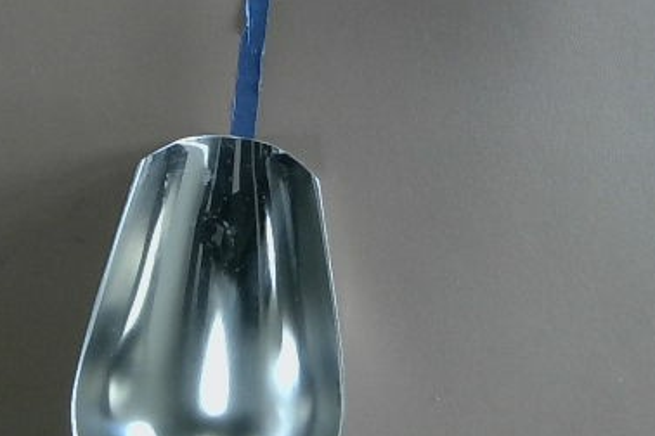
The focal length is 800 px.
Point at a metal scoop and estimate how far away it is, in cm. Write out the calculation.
Pixel: (208, 388)
Endpoints: (87, 335), (337, 335)
Span in the image = 337 - 87 = 250 px
Real span ~ 9.4 cm
Distance = focal length * real span / span in the image = 800 * 9.4 / 250 = 30.1 cm
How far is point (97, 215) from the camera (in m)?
0.330
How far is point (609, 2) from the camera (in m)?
0.322
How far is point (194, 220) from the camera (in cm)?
30.9
